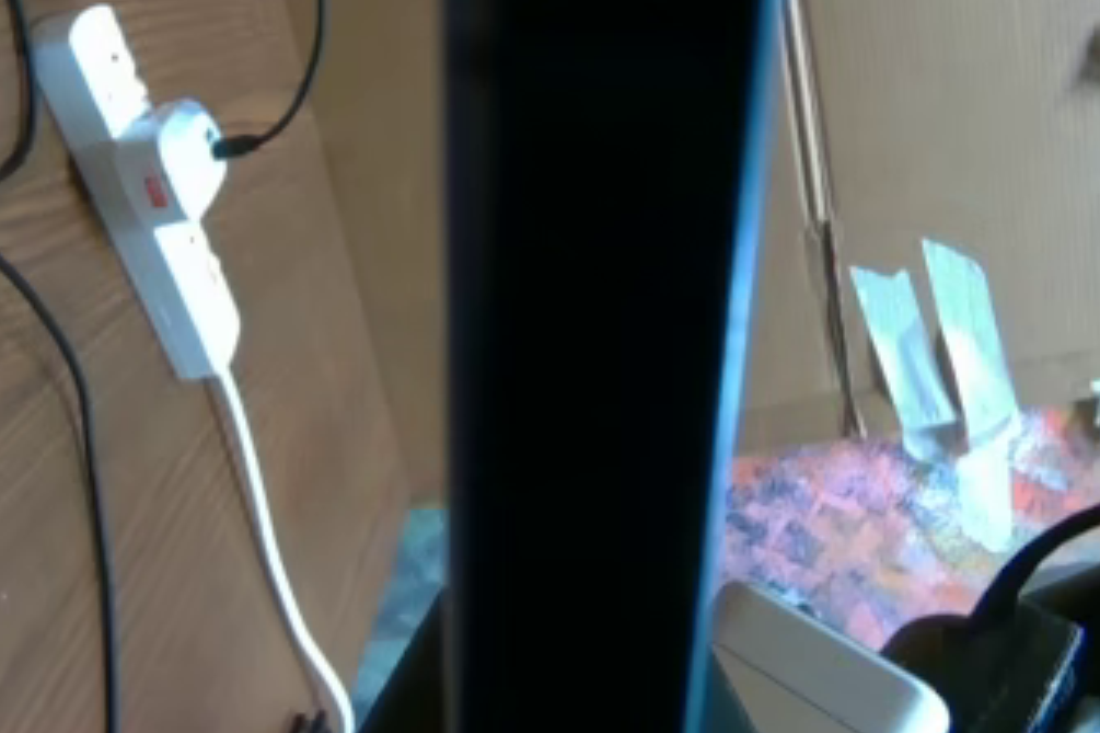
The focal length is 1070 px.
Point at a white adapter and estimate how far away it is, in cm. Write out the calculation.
Pixel: (139, 146)
Opposite edges: (99, 213), (217, 157)
Size in the image = sqrt((217 - 99)**2 + (213 - 157)**2) = 131 px
Actual size ~ 6.5 cm
Depth = focal length * actual size / size in the image = 1070 * 6.5 / 131 = 53.1 cm
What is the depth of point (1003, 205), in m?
0.985
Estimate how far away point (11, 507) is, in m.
0.424
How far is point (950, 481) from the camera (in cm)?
106.6
